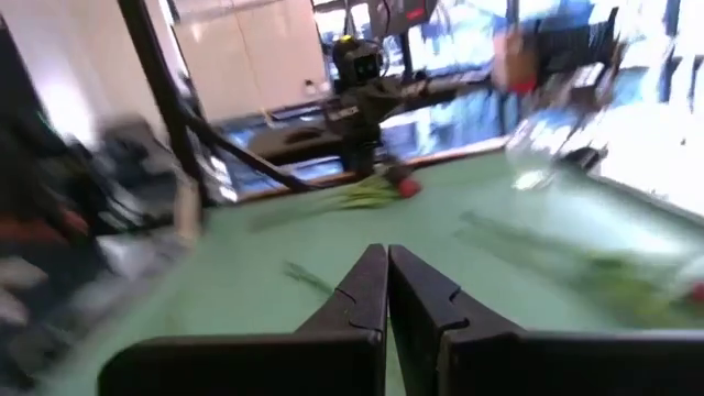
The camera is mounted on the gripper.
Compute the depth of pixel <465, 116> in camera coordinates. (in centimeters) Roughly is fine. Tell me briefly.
Around 313 centimeters.

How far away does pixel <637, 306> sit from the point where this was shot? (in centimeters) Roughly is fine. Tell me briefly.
Pixel <637, 306> sits about 30 centimeters away.

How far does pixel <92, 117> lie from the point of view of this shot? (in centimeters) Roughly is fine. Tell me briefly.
About 334 centimeters from the camera.

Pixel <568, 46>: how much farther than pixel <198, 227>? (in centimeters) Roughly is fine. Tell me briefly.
My estimate is 139 centimeters.

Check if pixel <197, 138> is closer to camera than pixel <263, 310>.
no

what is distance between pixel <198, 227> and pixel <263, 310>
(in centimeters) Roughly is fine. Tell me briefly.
Looks like 40 centimeters.

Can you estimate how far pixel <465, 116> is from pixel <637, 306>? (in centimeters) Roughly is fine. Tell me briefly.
303 centimeters or so.

